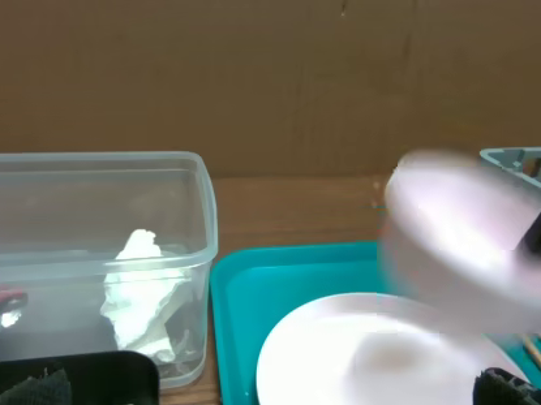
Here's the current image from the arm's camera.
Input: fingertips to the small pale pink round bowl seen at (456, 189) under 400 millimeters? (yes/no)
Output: yes
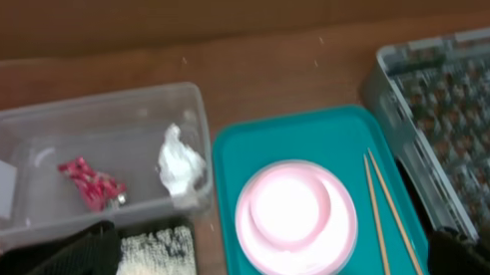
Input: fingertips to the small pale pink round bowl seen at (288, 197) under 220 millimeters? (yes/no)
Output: no
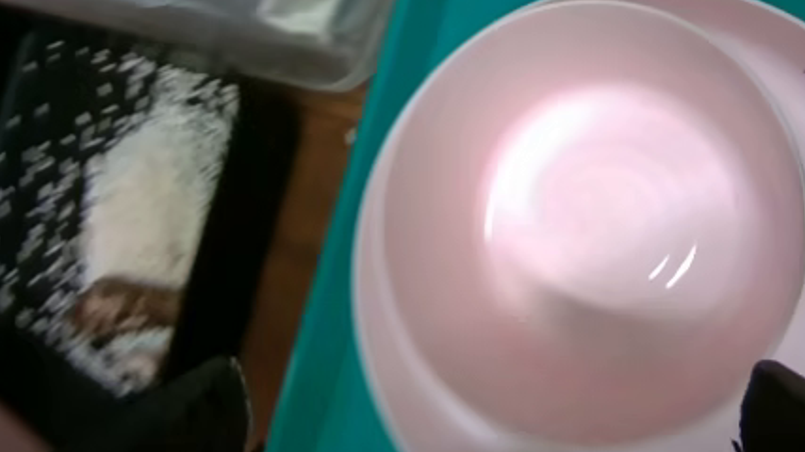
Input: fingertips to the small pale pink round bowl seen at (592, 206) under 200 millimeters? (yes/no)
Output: yes
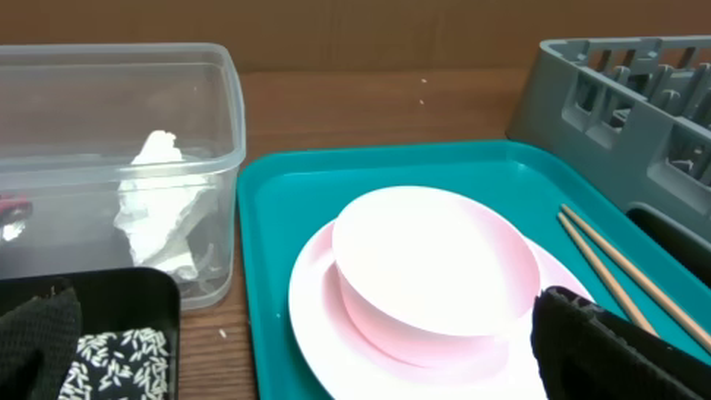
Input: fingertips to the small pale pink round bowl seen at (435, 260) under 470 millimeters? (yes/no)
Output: yes
